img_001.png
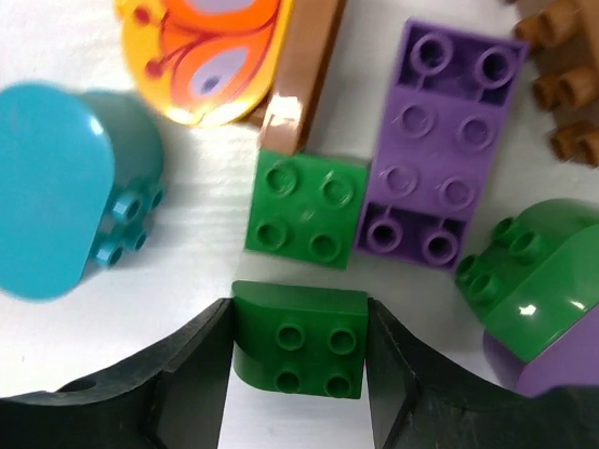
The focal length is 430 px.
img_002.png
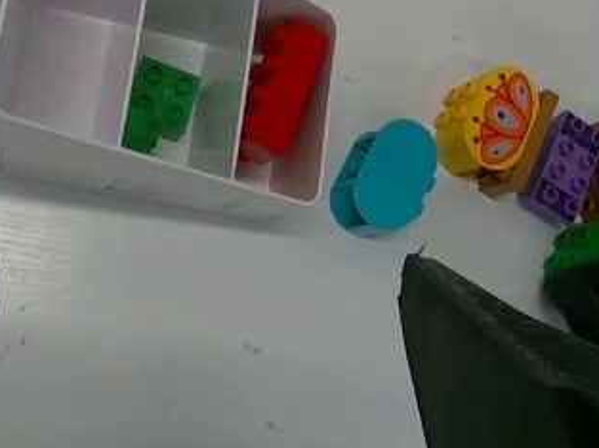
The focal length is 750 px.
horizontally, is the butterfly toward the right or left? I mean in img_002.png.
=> Right.
